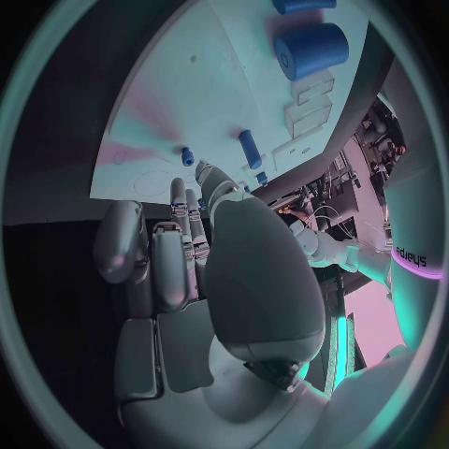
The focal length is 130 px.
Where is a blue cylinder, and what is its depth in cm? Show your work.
Location: (254, 161)
Edge pixels: (243, 131), (257, 168)
Size in pixels = sqrt((257 - 243)^2 + (168 - 131)^2) = 40 px
True size ≈ 4.1 cm
Distance = focal length * true size / size in pixels = 130 * 4.1 / 40 = 13.3 cm
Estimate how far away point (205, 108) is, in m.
0.10
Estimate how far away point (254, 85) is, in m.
0.09
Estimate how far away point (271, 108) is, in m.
0.12
